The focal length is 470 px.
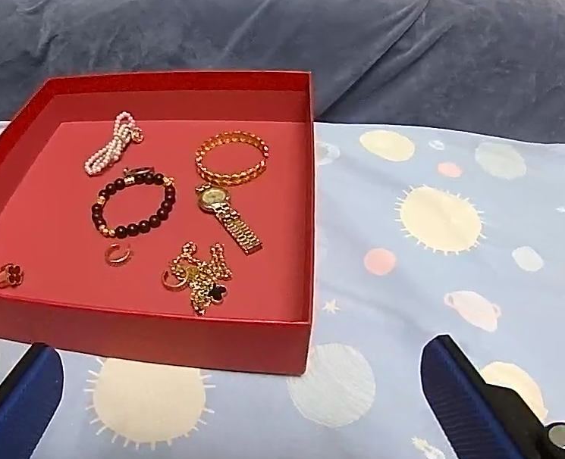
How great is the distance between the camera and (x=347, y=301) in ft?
0.89

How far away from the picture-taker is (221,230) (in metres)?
0.31

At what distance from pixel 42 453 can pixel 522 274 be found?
1.014 ft

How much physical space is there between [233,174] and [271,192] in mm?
35

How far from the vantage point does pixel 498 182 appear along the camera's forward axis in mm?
355

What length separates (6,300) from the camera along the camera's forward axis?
0.21 m

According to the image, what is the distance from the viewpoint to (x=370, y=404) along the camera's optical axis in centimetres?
22.7

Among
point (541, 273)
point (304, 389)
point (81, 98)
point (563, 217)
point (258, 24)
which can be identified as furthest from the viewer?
point (258, 24)

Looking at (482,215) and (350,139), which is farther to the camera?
(350,139)

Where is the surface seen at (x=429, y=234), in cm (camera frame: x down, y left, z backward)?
(0.4, -10.2, -31.3)

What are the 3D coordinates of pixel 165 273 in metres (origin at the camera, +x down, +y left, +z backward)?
(0.027, 0.071, -0.279)

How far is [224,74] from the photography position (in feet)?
1.21

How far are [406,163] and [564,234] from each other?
14.2cm

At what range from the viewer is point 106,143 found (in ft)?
1.24

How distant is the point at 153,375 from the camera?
0.23 metres

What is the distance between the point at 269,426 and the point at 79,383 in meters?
0.10

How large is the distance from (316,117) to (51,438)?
2.255 feet

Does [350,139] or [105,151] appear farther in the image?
[350,139]

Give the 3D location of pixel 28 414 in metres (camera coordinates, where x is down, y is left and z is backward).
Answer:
(0.042, 0.056, -0.087)

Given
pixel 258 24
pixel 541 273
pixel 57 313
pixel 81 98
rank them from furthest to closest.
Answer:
pixel 258 24, pixel 81 98, pixel 541 273, pixel 57 313

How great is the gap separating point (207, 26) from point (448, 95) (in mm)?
438

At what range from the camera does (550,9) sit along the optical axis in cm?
72.3

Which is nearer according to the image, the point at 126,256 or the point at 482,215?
the point at 126,256
